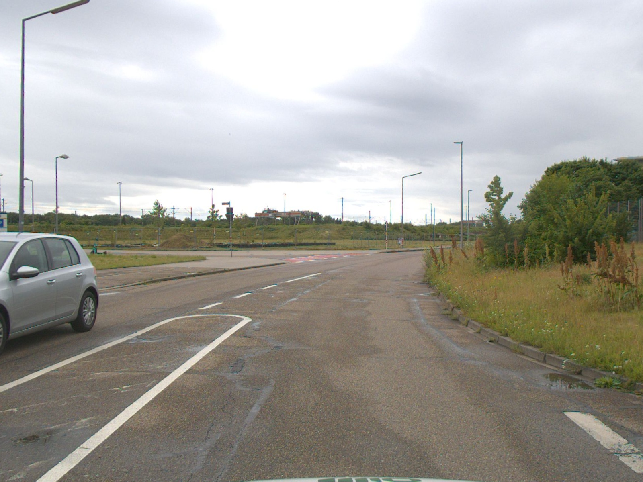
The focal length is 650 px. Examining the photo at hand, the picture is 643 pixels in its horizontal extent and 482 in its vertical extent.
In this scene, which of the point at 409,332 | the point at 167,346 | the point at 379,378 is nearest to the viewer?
the point at 379,378

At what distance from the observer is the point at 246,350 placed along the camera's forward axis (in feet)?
27.6

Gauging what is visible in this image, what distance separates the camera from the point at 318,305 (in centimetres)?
1414

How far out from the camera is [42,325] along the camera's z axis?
8817 millimetres

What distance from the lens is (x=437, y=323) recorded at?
37.3 feet

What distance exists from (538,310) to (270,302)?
20.0 feet

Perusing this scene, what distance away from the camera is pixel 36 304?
28.3 feet

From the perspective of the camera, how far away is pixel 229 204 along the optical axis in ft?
154

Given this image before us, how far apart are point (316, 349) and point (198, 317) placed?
3.71m

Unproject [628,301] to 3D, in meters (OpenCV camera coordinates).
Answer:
(5.73, 1.08, 12.02)

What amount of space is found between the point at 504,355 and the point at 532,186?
237ft

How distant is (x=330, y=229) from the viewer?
67.3 meters

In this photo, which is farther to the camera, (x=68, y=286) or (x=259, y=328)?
(x=259, y=328)

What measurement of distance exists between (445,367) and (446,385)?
90 centimetres

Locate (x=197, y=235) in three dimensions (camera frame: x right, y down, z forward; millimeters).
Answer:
(-13565, -552, 71399)

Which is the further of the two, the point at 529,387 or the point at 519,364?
the point at 519,364

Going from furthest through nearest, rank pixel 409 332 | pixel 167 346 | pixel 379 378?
pixel 409 332 → pixel 167 346 → pixel 379 378

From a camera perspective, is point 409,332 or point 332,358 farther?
point 409,332

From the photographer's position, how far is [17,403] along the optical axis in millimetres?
5704

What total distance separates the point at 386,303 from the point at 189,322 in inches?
211

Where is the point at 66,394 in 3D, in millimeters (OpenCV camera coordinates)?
(-2319, 1335, 5969)

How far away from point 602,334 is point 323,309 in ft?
19.0

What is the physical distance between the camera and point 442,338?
31.8ft
